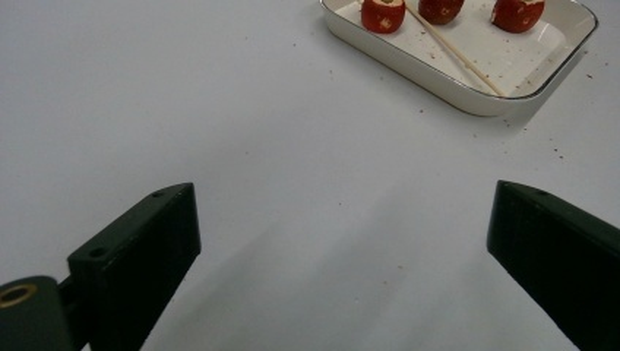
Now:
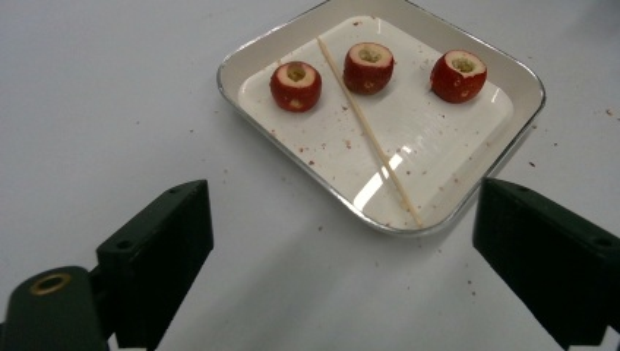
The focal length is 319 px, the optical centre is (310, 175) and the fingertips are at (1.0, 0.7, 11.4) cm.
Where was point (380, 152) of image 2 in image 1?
[462, 57]
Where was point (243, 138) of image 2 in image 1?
[340, 50]
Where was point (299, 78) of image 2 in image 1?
[386, 4]
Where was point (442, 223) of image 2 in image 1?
[526, 97]
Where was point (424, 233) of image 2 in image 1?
[514, 100]
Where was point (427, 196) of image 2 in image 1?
[507, 91]
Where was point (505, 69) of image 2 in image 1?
[556, 6]
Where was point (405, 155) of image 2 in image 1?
[481, 65]
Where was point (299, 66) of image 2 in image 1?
out of view
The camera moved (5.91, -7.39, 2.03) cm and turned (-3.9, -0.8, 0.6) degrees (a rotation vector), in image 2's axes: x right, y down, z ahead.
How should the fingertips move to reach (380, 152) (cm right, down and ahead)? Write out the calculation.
Same point in image 1: (462, 57)
Lens distortion: small
Without the rotation = (462, 57) rotated by (3.9, 0.8, -0.6) degrees = (471, 29)
Disparity in y = 29 - 152 = -123 px
Pixels from centre = 29 - 175 = -146 px
Depth = (focal length * move down - pixels from centre * move ahead) / disparity = (319 * (-7.39) - (-146) * 2.03) / (-123) = (-2357.41 - (-296.38)) / (-123) = -2061.03 / (-123) = 16.8 cm
Right of the camera = (x - centre x) * depth / focal length = (380 - 310) * 16.8 / 319 = 3.7 cm
Down from the camera = (y - centre y) * depth / focal length = (152 - 175) * 16.8 / 319 = -1.2 cm
Offset = (right, down, depth) - fingertips = (3.7, -1.2, 16.8) - (1.0, 0.7, 11.4) = (2.7, -1.9, 5.4) cm
Between the fingers? no
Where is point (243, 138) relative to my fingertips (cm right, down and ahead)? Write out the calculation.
Same point in image 1: (340, 50)
Lens distortion: small
Without the rotation = (340, 50) rotated by (3.9, 0.8, -0.6) degrees = (344, 24)
Disparity in y = 24 - 138 = -114 px
Pixels from centre = 24 - 175 = -151 px
Depth = (focal length * move down - pixels from centre * move ahead) / disparity = (319 * (-7.39) - (-151) * 2.03) / (-114) = (-2357.41 - (-306.53)) / (-114) = -2050.88 / (-114) = 18.0 cm
Right of the camera = (x - centre x) * depth / focal length = (243 - 310) * 18.0 / 319 = -3.8 cm
Down from the camera = (y - centre y) * depth / focal length = (138 - 175) * 18.0 / 319 = -2.1 cm
Offset = (right, down, depth) - fingertips = (-3.8, -2.1, 18.0) - (1.0, 0.7, 11.4) = (-4.8, -2.8, 6.6) cm
Between the fingers? no
